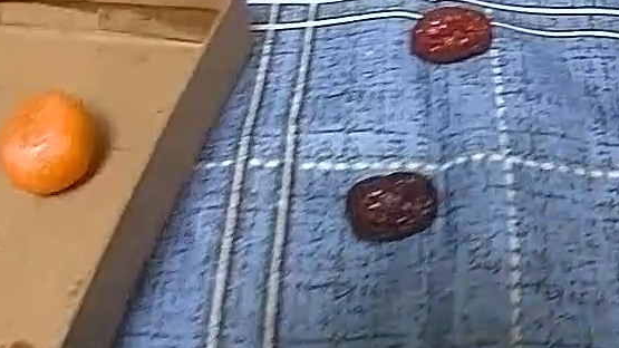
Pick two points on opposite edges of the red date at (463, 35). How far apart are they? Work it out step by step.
Actual span ≈ 3.0 cm
Edge pixels: (410, 35), (492, 35)
Apparent span = 492 - 410 = 82 px
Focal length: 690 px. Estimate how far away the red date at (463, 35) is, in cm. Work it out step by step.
Depth = focal length * actual span / apparent span = 690 * 3.0 / 82 = 25.2 cm
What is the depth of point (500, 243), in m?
0.198
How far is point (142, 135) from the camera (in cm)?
22.6
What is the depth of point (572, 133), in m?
0.222
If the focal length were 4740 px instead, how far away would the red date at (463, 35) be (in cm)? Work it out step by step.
Depth = focal length * actual span / apparent span = 4740 * 3.0 / 82 = 173.4 cm
